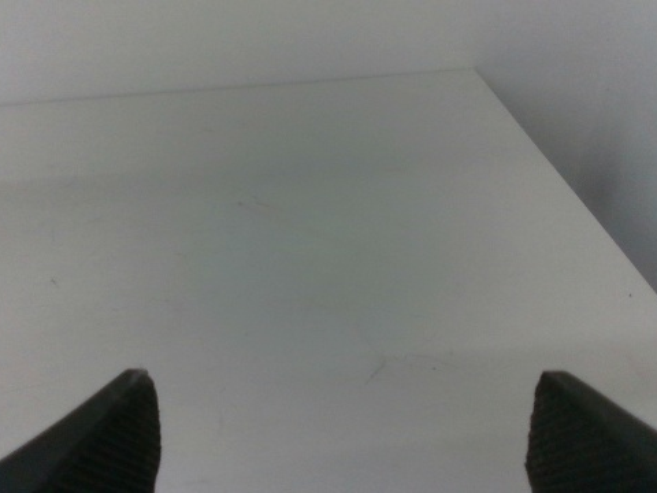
Depth of pixel x=173, y=436 from the viewer? Report lengths in centimeters. No need to be exact. Answer in a sentence.
Answer:
From the look of it, pixel x=173, y=436 is 27 cm from the camera.
Depth to pixel x=260, y=112, please. Report lengths in centimeters. No need to be exact. Tell me briefly.
Answer:
The camera depth at pixel x=260, y=112 is 57 cm.
What is the distance between the camera and pixel x=8, y=74? Report lengths in centimeters. No need to be exact. Tell me briefly.
Answer:
From the lens, pixel x=8, y=74 is about 60 cm away.
Depth estimate for pixel x=555, y=122, please. Report lengths in centimeters. No need to be exact. Answer in a sentence.
Answer:
In this image, the depth of pixel x=555, y=122 is roughly 68 cm.
Give the depth of pixel x=396, y=338 relative to the camera. Report lengths in centimeters. No need to be exact. Answer in a sentence.
Answer:
From the viewpoint of this photo, pixel x=396, y=338 is 32 cm away.
